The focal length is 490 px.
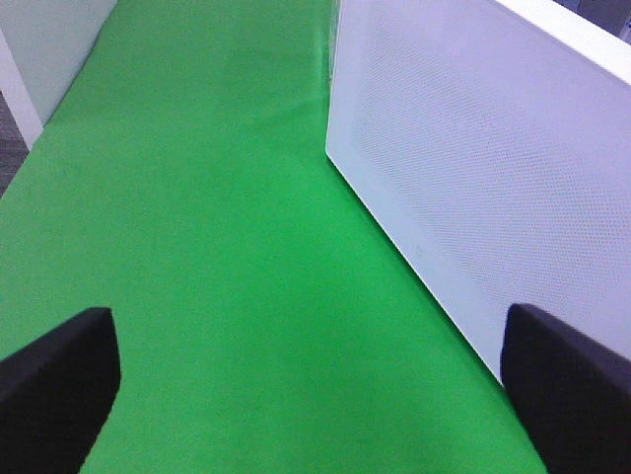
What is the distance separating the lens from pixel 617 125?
9.17 inches

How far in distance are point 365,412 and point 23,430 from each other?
0.307m

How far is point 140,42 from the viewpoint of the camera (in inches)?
27.75

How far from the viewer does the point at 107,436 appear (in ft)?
1.116

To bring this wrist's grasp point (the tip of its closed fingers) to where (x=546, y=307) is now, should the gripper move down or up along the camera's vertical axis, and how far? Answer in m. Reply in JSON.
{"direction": "down", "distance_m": 0.026}

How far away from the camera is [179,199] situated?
0.496m

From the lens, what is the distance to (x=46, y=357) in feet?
0.298

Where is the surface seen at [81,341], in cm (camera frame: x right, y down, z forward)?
(-4.8, 2.6, 10.1)

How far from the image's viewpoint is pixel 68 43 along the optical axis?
2.086 ft

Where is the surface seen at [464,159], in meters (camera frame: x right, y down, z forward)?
(0.104, -0.038, 0.336)

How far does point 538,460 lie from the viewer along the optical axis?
1.113ft

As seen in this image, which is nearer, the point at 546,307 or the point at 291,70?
the point at 546,307

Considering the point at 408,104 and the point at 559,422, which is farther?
the point at 408,104

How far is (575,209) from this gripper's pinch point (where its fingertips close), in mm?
208

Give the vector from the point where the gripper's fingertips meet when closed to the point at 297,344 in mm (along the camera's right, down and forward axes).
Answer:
(-13, 72, 271)

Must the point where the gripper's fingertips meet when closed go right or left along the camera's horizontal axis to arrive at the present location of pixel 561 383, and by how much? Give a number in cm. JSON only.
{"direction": "right", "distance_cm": 4.9}

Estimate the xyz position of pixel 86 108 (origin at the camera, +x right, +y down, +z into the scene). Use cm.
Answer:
(-27.6, -13.0, 59.5)

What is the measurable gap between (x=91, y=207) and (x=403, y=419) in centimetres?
35.0

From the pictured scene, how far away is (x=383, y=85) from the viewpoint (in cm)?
40.2

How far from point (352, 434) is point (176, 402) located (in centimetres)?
12.9

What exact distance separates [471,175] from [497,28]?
96 mm

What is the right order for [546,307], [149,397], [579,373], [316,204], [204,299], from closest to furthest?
[579,373] < [546,307] < [149,397] < [204,299] < [316,204]

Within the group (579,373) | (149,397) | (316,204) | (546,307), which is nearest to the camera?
(579,373)

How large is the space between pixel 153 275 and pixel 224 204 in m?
0.102

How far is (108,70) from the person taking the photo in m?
0.654

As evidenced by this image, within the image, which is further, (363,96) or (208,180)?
(208,180)

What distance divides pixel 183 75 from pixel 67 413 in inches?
24.11
